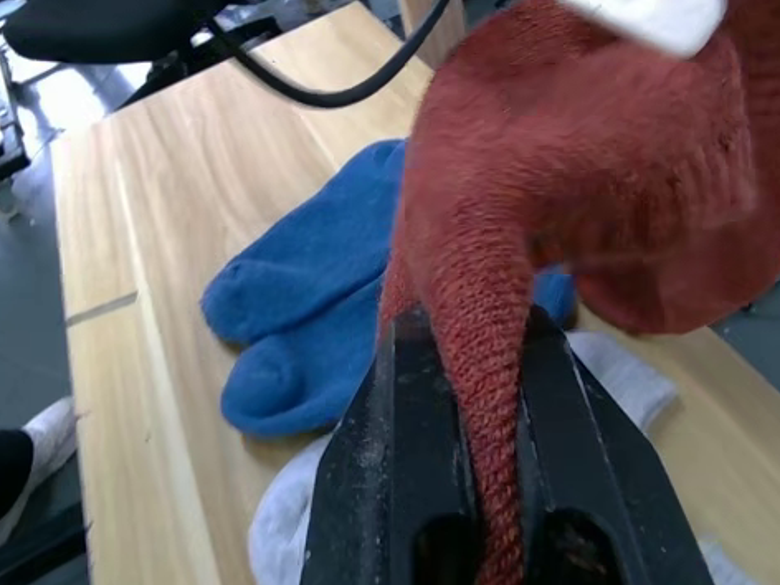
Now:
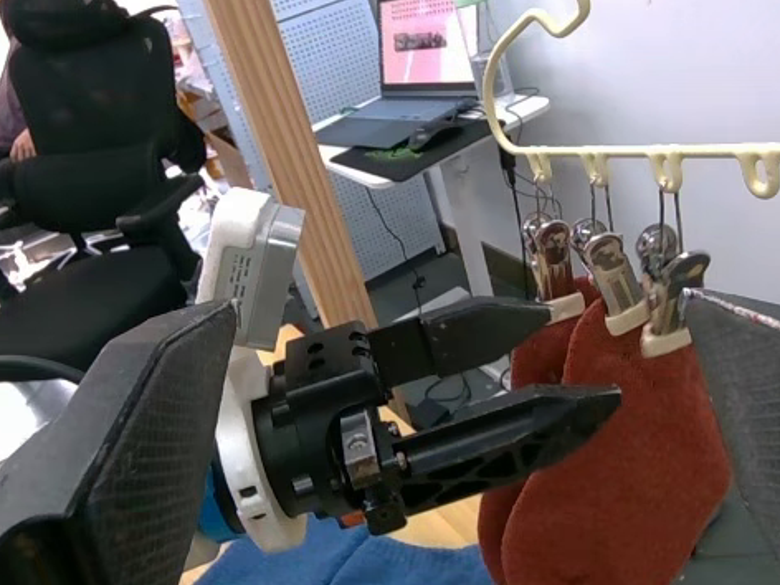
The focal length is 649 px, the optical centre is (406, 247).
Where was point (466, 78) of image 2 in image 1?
out of view
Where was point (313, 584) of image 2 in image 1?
[365, 270]
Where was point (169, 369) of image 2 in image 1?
on the gripper
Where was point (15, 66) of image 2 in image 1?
out of view
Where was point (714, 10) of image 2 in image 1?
out of view
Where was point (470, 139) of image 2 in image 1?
out of view
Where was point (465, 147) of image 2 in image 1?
out of view
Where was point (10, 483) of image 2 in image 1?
on the gripper
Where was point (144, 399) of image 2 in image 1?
on the gripper
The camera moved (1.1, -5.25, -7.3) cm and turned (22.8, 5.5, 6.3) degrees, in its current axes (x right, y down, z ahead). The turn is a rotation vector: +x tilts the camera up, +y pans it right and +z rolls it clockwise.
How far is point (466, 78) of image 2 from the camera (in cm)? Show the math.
Same point in image 1: out of view, so can't triangulate
Depth by eye ~ 131.1 cm
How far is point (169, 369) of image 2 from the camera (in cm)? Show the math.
Same point in image 1: it moves with the camera, so can't triangulate
Depth by eye ~ 7.8 cm
